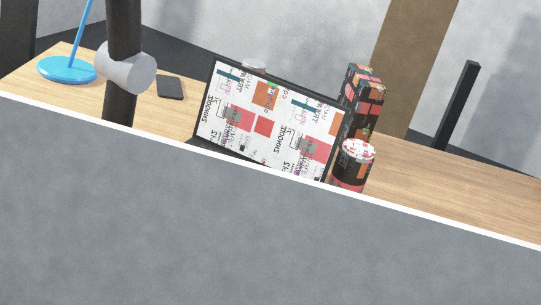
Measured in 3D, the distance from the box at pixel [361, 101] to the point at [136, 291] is 0.73 m.
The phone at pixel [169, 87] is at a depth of 1.68 m.
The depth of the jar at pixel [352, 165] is 1.37 m.
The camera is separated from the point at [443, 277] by 1.09 m.
